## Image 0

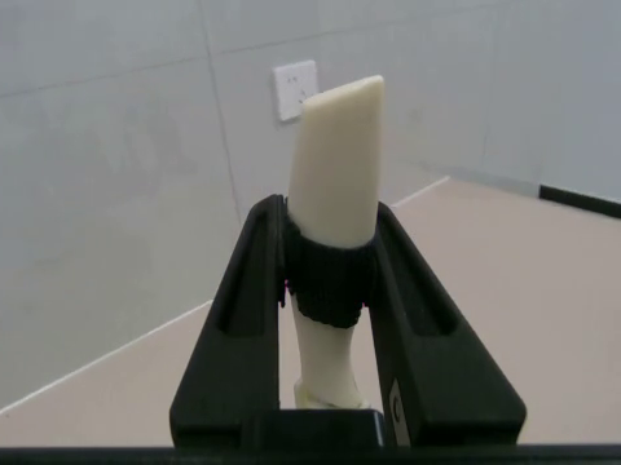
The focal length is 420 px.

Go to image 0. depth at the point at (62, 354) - 579 mm
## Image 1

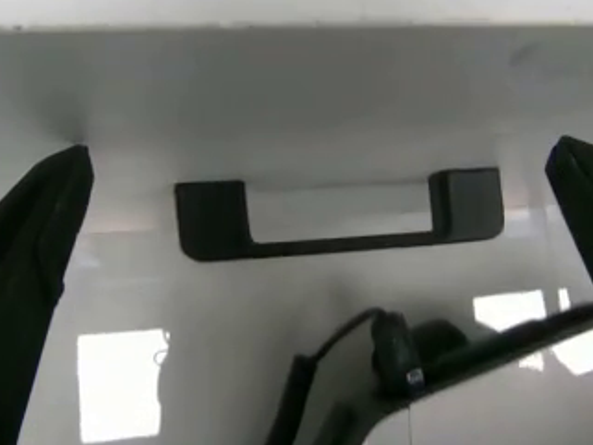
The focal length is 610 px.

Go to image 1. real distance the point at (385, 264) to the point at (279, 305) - 49 mm
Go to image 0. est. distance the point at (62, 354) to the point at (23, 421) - 93 mm
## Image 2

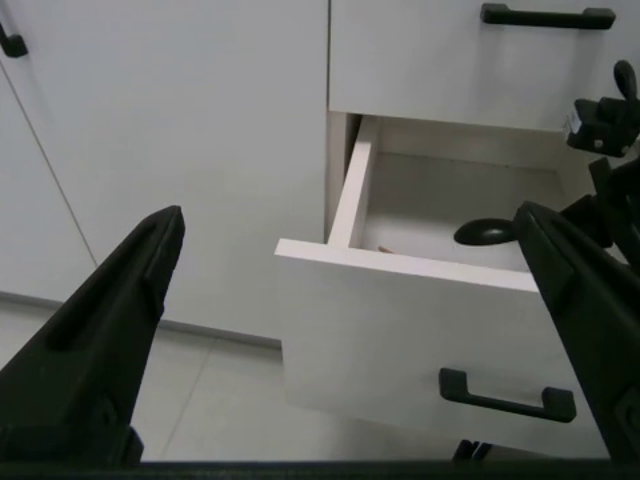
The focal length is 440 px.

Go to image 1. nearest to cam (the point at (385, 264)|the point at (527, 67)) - The point at (527, 67)
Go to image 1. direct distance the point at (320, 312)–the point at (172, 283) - 64 mm
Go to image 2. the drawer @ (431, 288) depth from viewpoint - 273 mm
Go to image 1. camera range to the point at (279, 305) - 259 mm
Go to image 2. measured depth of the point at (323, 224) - 549 mm
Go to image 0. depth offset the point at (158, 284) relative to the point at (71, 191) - 149 mm
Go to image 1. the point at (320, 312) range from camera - 259 mm
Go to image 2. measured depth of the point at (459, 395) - 329 mm
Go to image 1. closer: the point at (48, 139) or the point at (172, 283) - The point at (48, 139)
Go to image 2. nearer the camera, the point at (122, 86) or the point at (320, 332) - The point at (320, 332)
